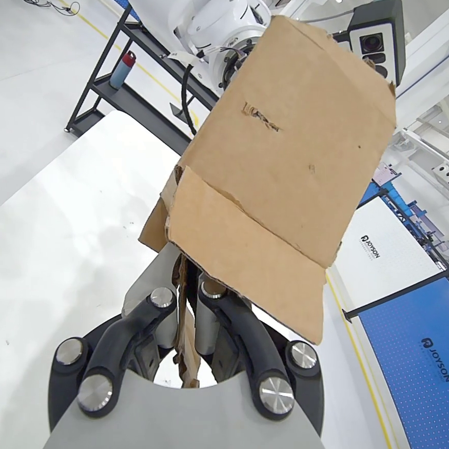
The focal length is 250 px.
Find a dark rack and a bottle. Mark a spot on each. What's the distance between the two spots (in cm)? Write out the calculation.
Dark rack: pixel (113, 99), depth ≈ 121.0 cm
Bottle: pixel (124, 69), depth ≈ 126.1 cm
Offset in the image plane ≈ 18.9 cm
Depth offset = 126.1 - 121.0 = 5.1 cm
Distance = √(offset in the image plane² + depth offset²) = √(18.9² + 5.1²) = 19.6 cm
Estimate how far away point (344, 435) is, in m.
1.54
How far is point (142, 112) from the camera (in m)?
1.34
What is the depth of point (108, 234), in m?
0.38
